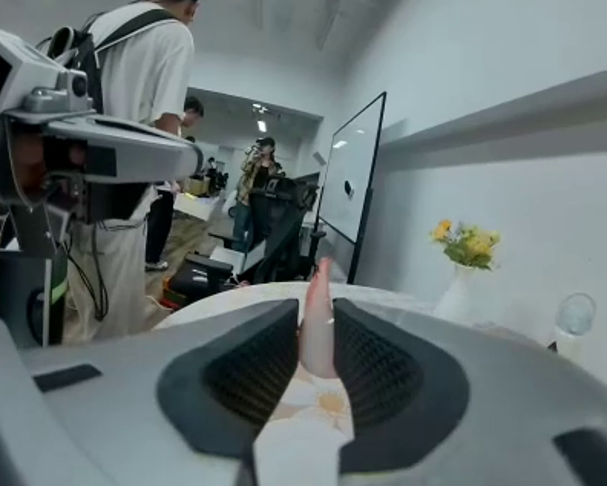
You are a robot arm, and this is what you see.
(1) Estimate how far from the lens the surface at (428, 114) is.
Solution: It's about 0.91 meters away.
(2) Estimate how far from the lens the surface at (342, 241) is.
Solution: It's about 2.45 meters away.
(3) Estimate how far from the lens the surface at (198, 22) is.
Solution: It's about 2.13 meters away.
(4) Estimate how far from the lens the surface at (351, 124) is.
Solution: It's about 1.61 meters away.
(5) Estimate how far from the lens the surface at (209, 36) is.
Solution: It's about 2.25 meters away.
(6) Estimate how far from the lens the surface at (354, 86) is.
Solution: It's about 2.09 meters away.
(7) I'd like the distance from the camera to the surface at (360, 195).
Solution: Roughly 1.27 meters from the viewpoint.
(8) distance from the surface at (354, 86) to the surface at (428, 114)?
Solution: Straight line: 1.60 meters.
